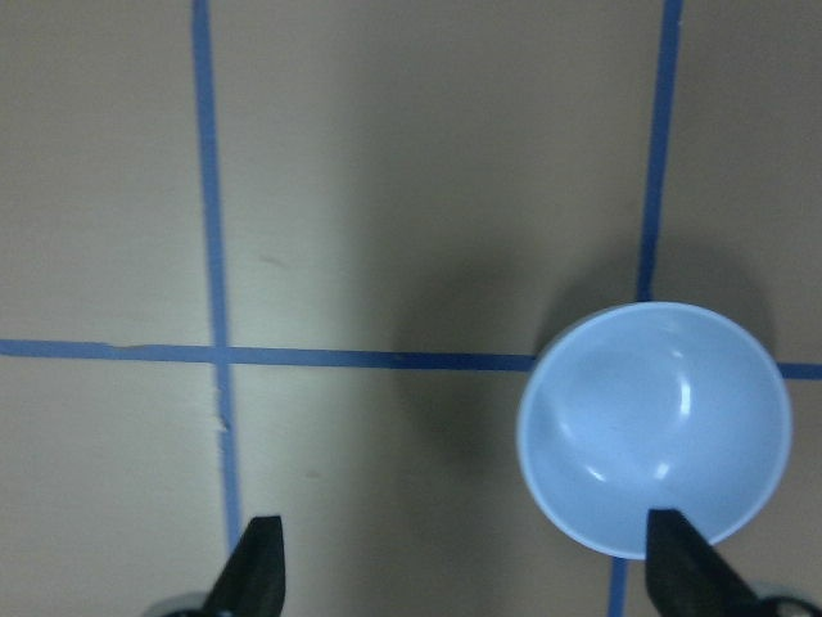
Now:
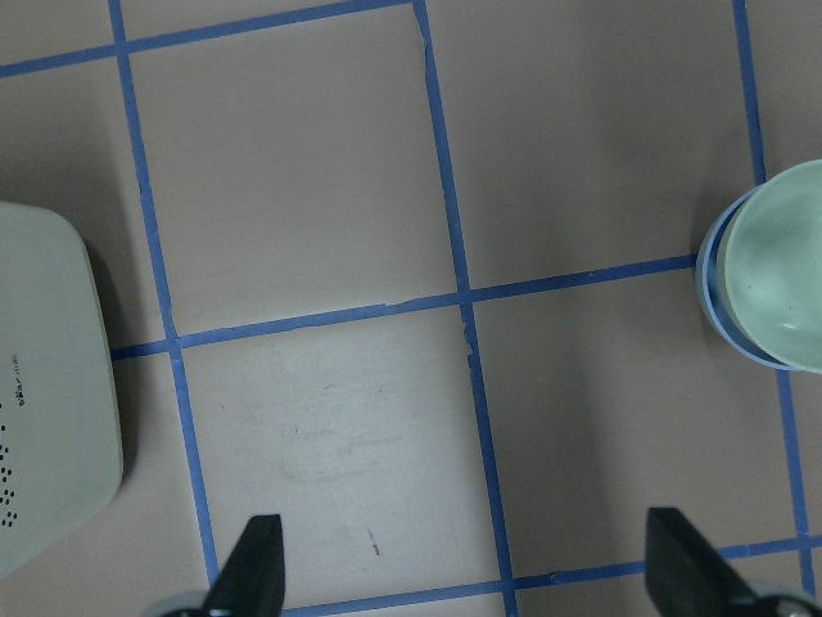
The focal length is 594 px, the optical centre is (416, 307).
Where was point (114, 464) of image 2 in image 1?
out of view
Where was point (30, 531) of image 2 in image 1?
out of view
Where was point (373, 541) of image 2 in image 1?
hidden
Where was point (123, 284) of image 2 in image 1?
out of view
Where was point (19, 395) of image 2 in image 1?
out of view
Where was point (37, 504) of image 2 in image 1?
out of view
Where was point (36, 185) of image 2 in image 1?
out of view
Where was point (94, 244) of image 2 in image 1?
out of view
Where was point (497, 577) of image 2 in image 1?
out of view
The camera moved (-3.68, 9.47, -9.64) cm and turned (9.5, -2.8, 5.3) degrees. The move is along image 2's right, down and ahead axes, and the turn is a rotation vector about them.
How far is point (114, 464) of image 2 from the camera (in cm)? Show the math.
In image 1: out of view, so can't triangulate
Depth ≈ 46.3 cm
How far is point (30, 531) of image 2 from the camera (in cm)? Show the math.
In image 1: out of view, so can't triangulate
Depth ≈ 36.3 cm
